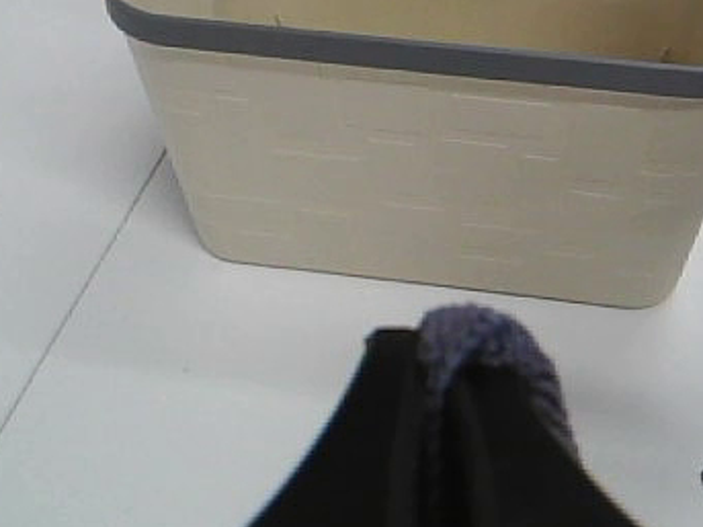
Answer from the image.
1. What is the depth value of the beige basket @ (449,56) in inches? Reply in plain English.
About 19.4 inches from the camera.
